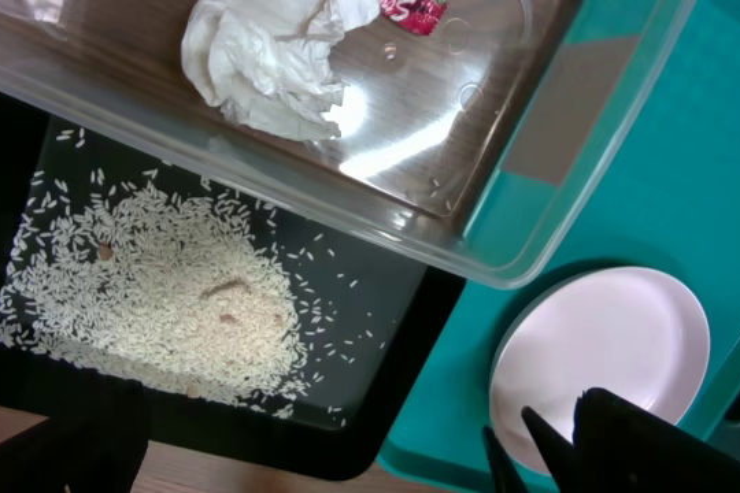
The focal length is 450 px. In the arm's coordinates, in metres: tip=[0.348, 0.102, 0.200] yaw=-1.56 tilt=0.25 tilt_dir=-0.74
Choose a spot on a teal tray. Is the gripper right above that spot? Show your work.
Teal tray: pixel (689, 214)
Where the gripper would land: (309, 216)
Gap right in the picture ~ 0.292 m
Gap up in the picture ~ -0.006 m
Picture right, in the arm's axes = (cos(yaw), sin(yaw)) = (cos(-1.56), sin(-1.56)) = (0.011, -1.000)
Picture up, in the arm's axes = (-sin(yaw), cos(yaw)) = (1.000, 0.011)
Move = gap right * picture right + gap up * picture up = 0.292 * (0.011, -1.000) + (-0.006) * (1.000, 0.011) = (-0.003, -0.292) m
New position = tip + move = (0.348, 0.102) + (-0.003, -0.292) = (0.345, -0.190) m
Distance to move = sqrt((-0.003)**2 + (-0.292)**2) = 0.292 m
Lined up (within 0.02 m)? 0.292 >= 0.02, so no
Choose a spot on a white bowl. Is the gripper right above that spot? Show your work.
White bowl: pixel (611, 333)
Where the gripper would land: (309, 216)
Gap right in the picture ~ 0.238 m
Gap up in the picture ~ -0.102 m
Picture right, in the arm's axes = (cos(yaw), sin(yaw)) = (cos(-1.56), sin(-1.56)) = (0.011, -1.000)
Picture up, in the arm's axes = (-sin(yaw), cos(yaw)) = (1.000, 0.011)
Move = gap right * picture right + gap up * picture up = 0.238 * (0.011, -1.000) + (-0.102) * (1.000, 0.011) = (-0.099, -0.239) m
New position = tip + move = (0.348, 0.102) + (-0.099, -0.239) = (0.249, -0.137) m
Distance to move = sqrt((-0.099)**2 + (-0.239)**2) = 0.259 m
Lined up (within 0.02 m)? 0.259 >= 0.02, so no
